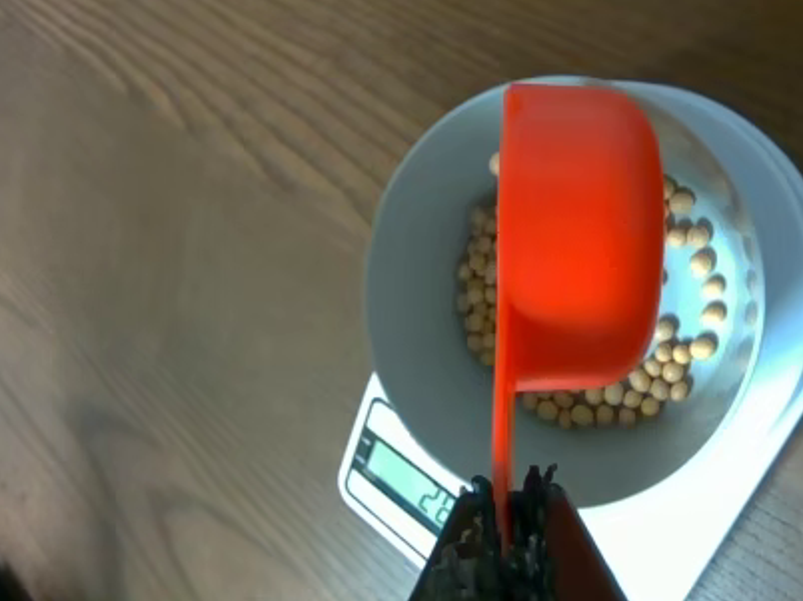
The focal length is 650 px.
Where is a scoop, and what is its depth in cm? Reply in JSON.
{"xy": [582, 170], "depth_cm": 11.1}
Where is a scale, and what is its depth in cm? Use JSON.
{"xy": [656, 530], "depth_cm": 22.6}
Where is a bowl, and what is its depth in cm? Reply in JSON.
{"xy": [616, 460], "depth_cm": 19.3}
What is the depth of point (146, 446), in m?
0.401
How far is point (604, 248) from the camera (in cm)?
10.9
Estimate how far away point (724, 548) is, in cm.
23.8
